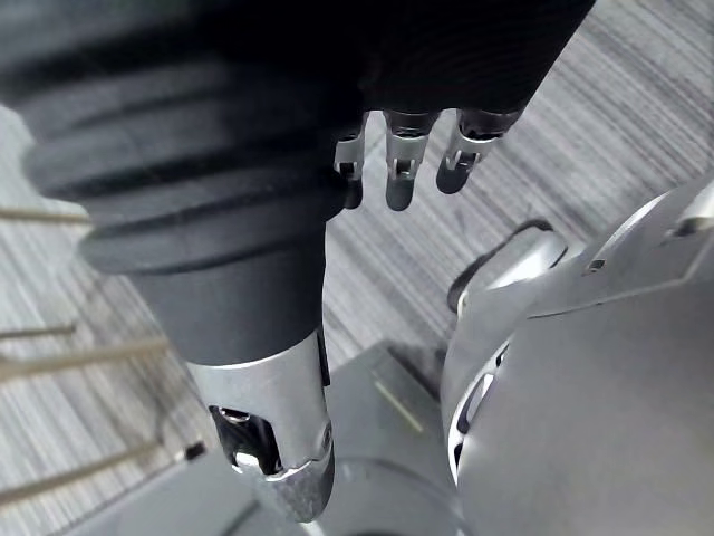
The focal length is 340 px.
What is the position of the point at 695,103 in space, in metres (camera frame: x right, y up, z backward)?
(0.483, 0.243, -0.457)

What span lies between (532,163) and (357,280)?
0.340 meters

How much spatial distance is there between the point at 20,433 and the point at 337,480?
1.320 meters

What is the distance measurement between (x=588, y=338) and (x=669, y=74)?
0.590 metres

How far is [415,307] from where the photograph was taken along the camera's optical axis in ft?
1.948

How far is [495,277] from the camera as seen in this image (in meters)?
0.521

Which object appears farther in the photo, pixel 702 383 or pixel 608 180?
pixel 608 180

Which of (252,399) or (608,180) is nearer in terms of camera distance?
(252,399)

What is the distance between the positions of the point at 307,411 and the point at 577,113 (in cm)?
62.1

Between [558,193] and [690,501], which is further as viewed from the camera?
[558,193]

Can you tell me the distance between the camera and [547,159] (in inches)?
20.35

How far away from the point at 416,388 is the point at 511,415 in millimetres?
440

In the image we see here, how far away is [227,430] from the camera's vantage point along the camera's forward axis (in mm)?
69

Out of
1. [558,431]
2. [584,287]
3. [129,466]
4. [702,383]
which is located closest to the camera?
[702,383]

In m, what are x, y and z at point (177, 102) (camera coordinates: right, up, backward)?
(-0.023, 0.024, -0.046)

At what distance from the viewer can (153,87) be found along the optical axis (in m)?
0.045

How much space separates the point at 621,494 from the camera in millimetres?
90

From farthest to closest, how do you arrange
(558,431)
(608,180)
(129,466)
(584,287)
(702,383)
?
(129,466), (608,180), (584,287), (558,431), (702,383)

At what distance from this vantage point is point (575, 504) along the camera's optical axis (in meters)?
0.101

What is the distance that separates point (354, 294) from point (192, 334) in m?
0.574

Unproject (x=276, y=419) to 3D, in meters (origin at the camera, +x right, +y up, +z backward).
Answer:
(-0.014, -0.027, -0.066)

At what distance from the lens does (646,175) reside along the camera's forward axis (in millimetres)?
479

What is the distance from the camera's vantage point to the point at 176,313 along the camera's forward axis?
6.1cm
